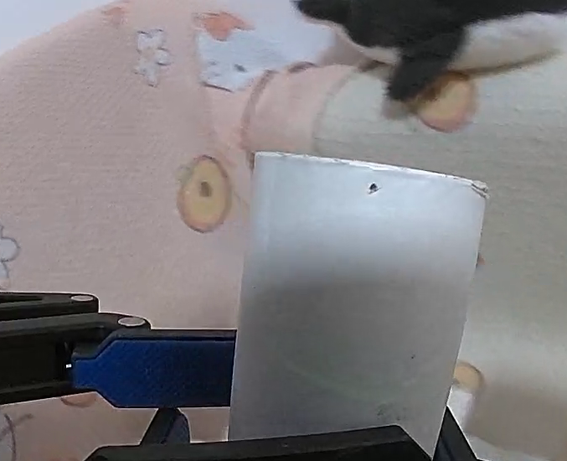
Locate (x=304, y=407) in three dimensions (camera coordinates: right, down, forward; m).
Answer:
(0.004, 0.034, 0.095)

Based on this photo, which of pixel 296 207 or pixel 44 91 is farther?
pixel 44 91

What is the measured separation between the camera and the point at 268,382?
0.10 metres

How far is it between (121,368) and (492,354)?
450mm

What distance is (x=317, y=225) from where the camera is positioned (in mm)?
94

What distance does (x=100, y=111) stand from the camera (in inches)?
18.41

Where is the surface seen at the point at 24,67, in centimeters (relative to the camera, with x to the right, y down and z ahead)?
(-24.6, -16.0, 42.6)

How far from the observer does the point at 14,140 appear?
41.7 centimetres

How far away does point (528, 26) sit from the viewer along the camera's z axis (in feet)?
0.97

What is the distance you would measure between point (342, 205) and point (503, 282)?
1.306 ft

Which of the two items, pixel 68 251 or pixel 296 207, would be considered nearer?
pixel 296 207

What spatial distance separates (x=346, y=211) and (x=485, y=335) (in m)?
0.46

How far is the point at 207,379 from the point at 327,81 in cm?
36.3

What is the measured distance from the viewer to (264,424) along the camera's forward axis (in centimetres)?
9.9

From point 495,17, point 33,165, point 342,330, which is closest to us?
point 342,330

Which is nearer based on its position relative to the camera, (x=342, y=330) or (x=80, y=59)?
(x=342, y=330)

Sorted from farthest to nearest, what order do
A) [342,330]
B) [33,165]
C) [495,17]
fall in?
1. [33,165]
2. [495,17]
3. [342,330]

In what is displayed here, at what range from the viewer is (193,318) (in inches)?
19.23

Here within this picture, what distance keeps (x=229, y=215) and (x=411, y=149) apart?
21.6 cm

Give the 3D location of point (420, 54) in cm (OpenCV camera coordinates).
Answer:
(9.4, -12.4, 33.3)

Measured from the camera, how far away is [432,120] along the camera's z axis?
1.206ft

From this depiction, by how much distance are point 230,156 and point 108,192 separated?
0.12 m

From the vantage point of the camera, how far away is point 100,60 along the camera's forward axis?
0.47m
